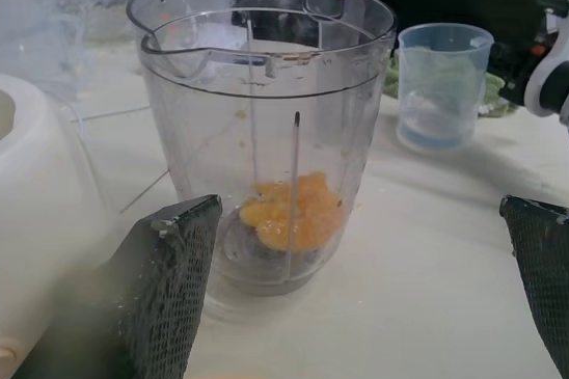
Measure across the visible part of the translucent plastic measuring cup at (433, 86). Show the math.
True size ≈ 8.5 cm
Edges: (399, 86), (484, 87)
Size in pixels = √((484 - 399)² + (87 - 86)²) = 85 px
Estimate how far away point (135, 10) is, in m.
0.193
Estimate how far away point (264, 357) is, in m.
0.238
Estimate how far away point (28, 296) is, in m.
0.157
